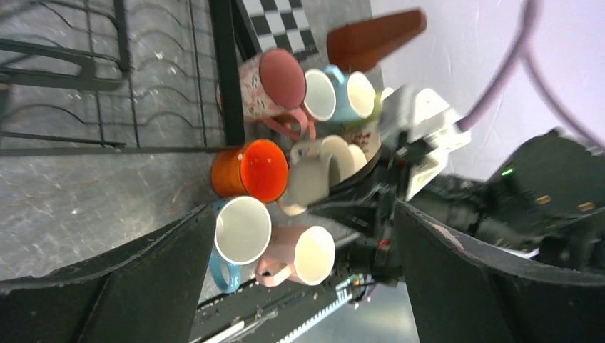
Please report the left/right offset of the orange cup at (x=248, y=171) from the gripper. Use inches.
3in left
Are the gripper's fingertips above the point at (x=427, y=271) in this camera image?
yes
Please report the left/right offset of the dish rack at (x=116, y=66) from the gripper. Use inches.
9in left
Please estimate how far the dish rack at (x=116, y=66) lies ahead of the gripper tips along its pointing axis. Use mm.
251mm
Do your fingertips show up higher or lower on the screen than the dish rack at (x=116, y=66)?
lower
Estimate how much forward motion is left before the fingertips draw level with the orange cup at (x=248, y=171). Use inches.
8in
